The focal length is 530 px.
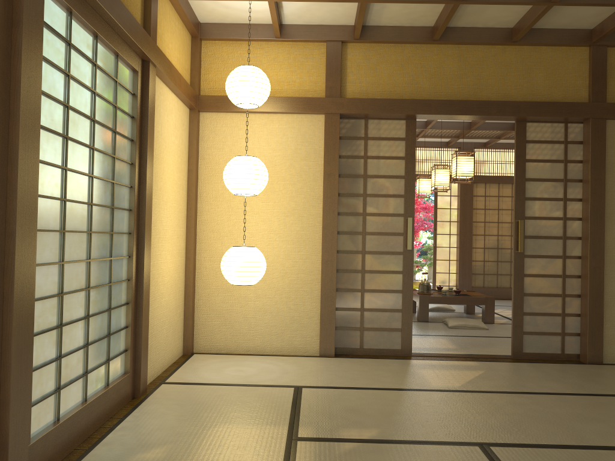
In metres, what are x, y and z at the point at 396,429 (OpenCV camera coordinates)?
(0.50, 1.12, 3.00)

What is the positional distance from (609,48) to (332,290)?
339 cm

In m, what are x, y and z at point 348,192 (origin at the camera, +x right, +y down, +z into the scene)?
(0.38, -0.36, 5.05)

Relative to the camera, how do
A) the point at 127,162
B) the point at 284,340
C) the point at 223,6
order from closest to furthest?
the point at 127,162
the point at 223,6
the point at 284,340

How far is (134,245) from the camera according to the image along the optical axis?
344cm

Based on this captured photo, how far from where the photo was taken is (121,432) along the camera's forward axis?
2.85 m

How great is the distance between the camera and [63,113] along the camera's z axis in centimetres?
252

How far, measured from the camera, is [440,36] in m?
4.86

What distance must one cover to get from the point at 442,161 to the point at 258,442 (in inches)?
330

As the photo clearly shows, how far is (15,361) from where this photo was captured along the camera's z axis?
2.03 meters

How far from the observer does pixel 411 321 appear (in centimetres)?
501

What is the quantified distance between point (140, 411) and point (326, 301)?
2.07 meters

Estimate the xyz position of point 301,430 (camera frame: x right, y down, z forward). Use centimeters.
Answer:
(-3, 111, 294)

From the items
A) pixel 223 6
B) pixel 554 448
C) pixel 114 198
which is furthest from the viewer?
pixel 223 6

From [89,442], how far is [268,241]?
2.52 m

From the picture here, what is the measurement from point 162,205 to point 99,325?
1308 millimetres

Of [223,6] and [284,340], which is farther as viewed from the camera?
[284,340]

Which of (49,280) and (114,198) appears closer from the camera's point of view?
(49,280)

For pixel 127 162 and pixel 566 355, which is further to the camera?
pixel 566 355

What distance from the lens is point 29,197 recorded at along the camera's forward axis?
2096mm

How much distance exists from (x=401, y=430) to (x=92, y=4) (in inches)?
110

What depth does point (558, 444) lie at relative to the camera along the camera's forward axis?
9.27 feet

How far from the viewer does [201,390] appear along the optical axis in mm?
3671
